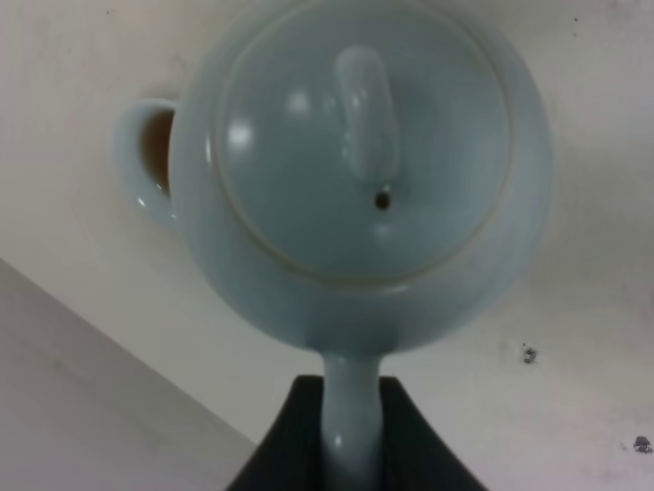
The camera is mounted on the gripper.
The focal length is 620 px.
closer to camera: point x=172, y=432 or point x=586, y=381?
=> point x=586, y=381
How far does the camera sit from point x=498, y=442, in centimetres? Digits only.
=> 32.1
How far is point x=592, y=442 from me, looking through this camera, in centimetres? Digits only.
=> 29.7
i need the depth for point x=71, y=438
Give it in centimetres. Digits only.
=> 46.1
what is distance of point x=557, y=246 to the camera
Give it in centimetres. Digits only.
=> 24.0
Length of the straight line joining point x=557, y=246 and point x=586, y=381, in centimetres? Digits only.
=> 7.4
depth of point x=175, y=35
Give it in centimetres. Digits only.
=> 24.6
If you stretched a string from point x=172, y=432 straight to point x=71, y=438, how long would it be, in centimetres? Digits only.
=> 8.0
